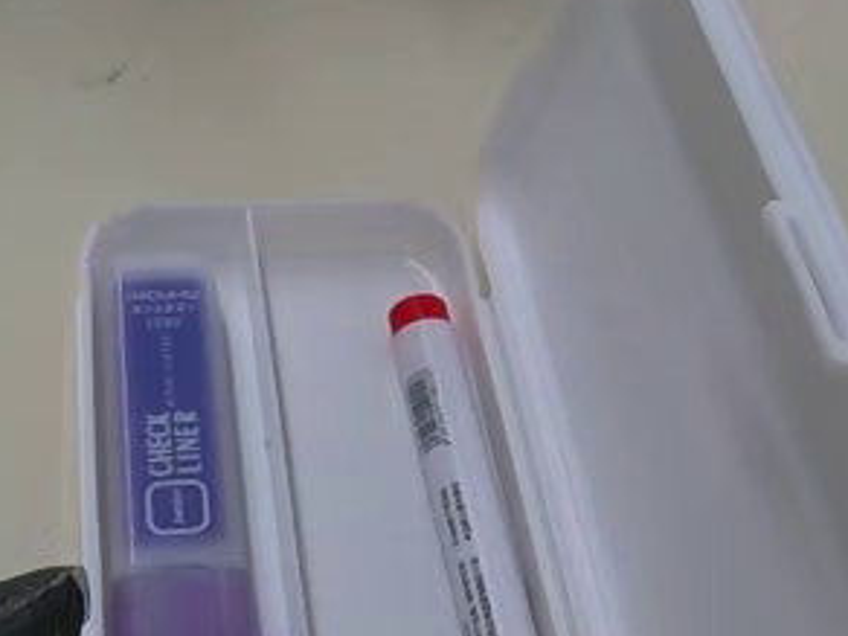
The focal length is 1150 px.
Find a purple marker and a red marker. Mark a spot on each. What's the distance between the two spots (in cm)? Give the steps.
Purple marker: at (184, 599), depth ≈ 20.6 cm
Red marker: at (454, 454), depth ≈ 24.8 cm
Offset across the image ≈ 5.8 cm
Depth offset = 24.8 - 20.6 = 4.2 cm
Total distance = √(offset across the image² + depth offset²) = √(5.8² + 4.2²) = 7.2 cm
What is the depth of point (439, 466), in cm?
24.8
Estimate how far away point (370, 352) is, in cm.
26.5
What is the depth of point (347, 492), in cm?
24.6
